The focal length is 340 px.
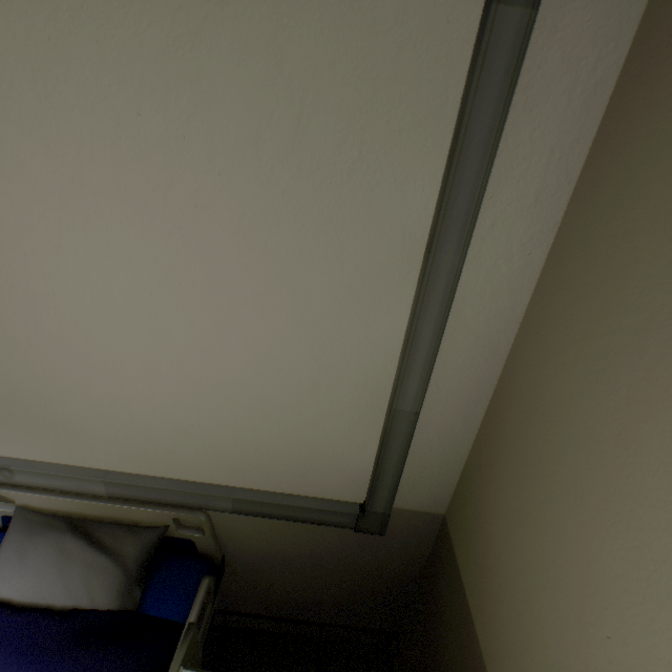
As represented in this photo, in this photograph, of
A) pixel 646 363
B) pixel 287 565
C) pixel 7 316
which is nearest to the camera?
pixel 646 363

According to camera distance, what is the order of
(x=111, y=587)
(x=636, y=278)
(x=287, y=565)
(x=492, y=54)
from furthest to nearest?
1. (x=287, y=565)
2. (x=111, y=587)
3. (x=492, y=54)
4. (x=636, y=278)

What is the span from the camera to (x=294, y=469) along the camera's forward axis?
1296 mm

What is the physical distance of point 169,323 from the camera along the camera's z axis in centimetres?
106

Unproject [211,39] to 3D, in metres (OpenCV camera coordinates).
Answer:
(-0.28, -0.66, 0.75)

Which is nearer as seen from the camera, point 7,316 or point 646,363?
point 646,363

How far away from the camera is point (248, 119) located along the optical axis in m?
0.81

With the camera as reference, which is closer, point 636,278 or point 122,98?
point 636,278

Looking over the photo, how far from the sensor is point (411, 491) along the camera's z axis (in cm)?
132

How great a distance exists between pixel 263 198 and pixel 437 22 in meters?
0.54

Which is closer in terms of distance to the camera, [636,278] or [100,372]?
[636,278]

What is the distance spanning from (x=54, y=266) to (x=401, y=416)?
1157 millimetres

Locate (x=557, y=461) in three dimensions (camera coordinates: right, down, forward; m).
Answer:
(0.51, 0.29, 0.77)

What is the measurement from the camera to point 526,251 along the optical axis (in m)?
0.91

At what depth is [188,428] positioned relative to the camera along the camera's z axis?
1.23 meters

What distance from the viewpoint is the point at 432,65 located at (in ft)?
2.47

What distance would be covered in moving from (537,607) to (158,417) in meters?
1.24

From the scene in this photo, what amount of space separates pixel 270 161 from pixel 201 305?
0.46 m

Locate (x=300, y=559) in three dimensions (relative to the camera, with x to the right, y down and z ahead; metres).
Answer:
(-0.16, 1.01, 1.53)

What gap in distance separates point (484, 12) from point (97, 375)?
4.78ft

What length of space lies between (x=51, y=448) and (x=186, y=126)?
1.30 m

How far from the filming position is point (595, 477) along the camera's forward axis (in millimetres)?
660

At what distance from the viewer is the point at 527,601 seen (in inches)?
31.7
